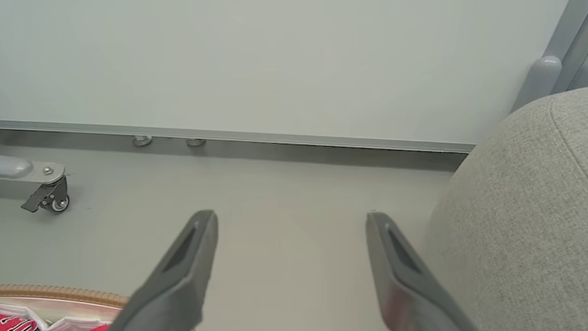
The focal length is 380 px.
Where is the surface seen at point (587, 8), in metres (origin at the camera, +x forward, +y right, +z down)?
(0.485, 0.369, -0.197)

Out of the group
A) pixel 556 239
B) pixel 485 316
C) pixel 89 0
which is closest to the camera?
pixel 556 239

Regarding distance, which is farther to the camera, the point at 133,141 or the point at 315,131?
the point at 133,141

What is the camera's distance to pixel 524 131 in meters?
0.286

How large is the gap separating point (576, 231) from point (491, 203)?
6.9cm

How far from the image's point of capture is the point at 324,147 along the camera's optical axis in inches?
29.72

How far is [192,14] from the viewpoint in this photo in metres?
0.527

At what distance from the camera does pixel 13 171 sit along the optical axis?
58.3 cm

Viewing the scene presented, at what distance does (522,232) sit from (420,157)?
0.504 m

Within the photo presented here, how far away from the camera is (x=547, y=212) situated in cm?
23.2

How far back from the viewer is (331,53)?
551 mm

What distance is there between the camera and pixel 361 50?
545 mm

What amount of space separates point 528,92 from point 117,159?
2.349 ft

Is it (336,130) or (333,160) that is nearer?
(336,130)

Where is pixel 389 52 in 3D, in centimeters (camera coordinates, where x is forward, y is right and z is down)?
(54.4, 13.4, -15.8)

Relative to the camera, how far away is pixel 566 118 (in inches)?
10.57

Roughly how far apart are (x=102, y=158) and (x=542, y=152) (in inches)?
28.57

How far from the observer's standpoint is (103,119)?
0.666 metres

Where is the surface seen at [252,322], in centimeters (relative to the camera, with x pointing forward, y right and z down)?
(48.4, -5.5, 21.0)

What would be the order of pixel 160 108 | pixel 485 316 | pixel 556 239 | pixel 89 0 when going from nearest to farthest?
pixel 556 239 < pixel 485 316 < pixel 89 0 < pixel 160 108

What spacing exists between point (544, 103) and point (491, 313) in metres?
0.168

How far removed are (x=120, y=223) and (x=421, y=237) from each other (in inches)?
19.34

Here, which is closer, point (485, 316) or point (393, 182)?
point (485, 316)
